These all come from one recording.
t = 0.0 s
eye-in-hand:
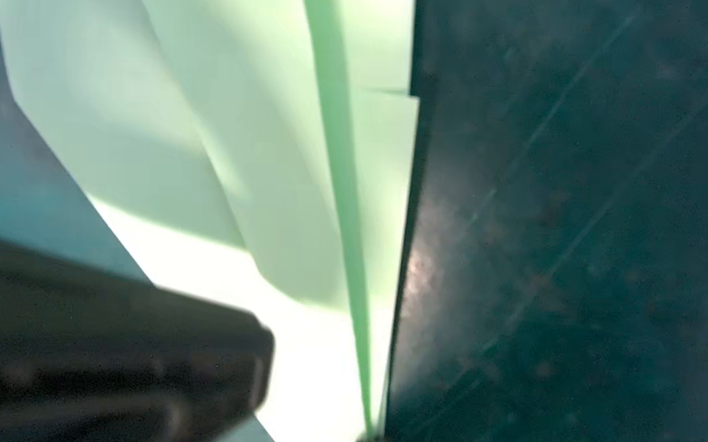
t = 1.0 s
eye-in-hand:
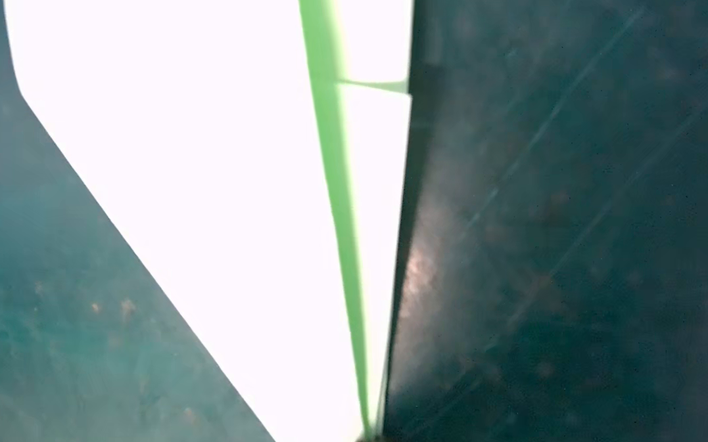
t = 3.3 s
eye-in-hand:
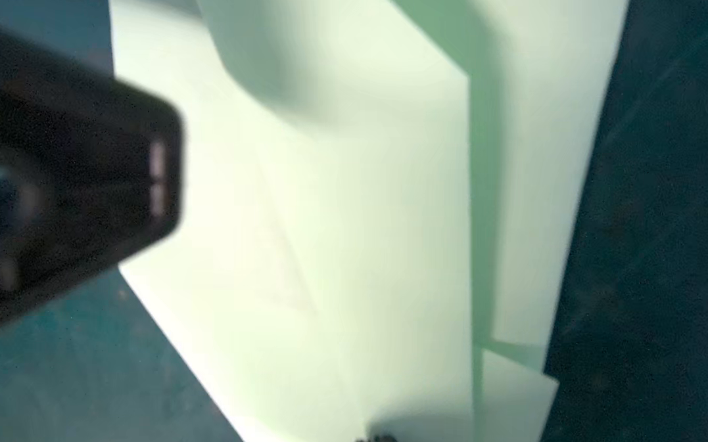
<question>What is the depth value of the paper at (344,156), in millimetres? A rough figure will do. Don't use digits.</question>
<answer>Eighty millimetres.</answer>
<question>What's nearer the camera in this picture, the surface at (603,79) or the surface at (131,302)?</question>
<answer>The surface at (603,79).</answer>
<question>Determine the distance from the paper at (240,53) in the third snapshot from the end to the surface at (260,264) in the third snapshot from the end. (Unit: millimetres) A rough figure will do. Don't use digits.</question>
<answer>Forty-one millimetres.</answer>
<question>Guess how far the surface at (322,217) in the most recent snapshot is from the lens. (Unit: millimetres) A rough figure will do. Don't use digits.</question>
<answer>Eighty-seven millimetres.</answer>
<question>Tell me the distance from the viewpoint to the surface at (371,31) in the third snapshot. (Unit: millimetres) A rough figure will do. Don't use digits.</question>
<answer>Seventy-one millimetres.</answer>
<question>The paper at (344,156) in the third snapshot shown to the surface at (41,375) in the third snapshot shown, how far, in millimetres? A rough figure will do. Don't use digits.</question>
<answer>One hundred twenty-nine millimetres.</answer>
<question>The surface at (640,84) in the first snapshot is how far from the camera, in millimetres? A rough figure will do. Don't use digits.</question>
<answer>Sixty-two millimetres.</answer>
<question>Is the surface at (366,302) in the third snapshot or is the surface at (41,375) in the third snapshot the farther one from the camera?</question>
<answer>The surface at (41,375) in the third snapshot.</answer>
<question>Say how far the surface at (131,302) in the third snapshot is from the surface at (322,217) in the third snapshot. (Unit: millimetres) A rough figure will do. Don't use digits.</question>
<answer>Sixty-four millimetres.</answer>
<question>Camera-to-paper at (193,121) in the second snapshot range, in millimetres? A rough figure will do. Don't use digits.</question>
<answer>Ninety-two millimetres.</answer>
